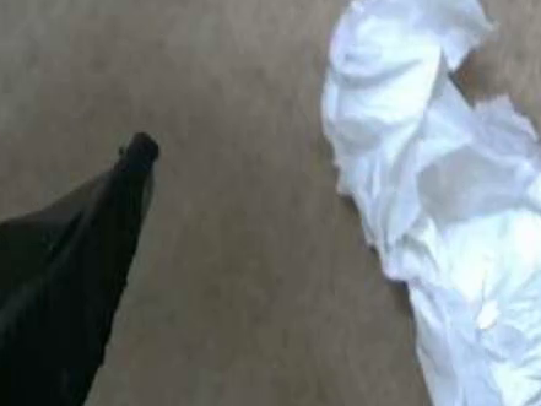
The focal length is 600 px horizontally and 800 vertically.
Identify the one closer to the camera: pixel (293,337) or pixel (91,130).
[A] pixel (293,337)
[B] pixel (91,130)
Answer: A
In terms of depth, which comes first from the camera: pixel (185,212) or pixel (401,194)?
[A] pixel (185,212)
[B] pixel (401,194)
Answer: B
What is the depth value of the tissue @ (488,291)?
[A] 0.116 meters
[B] 0.177 meters
[C] 0.270 meters
[D] 0.076 meters
Answer: B
Which one is farther, camera-wise: pixel (102,200) or pixel (252,351)?
[A] pixel (252,351)
[B] pixel (102,200)
Answer: A
Is pixel (436,199) more distant from the camera than 0.1 meters?
[A] Yes
[B] No
Answer: A
